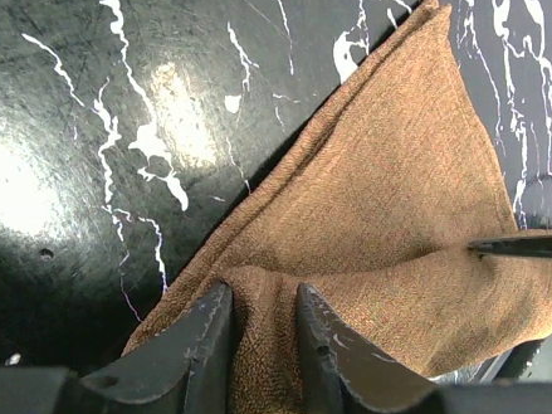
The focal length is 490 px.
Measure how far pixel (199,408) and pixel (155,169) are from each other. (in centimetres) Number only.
7.7

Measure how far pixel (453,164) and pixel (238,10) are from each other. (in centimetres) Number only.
13.6

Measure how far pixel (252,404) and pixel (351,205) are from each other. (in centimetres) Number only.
8.6

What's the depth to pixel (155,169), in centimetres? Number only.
13.6

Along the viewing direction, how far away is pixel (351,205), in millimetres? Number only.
189

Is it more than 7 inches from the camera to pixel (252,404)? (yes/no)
no

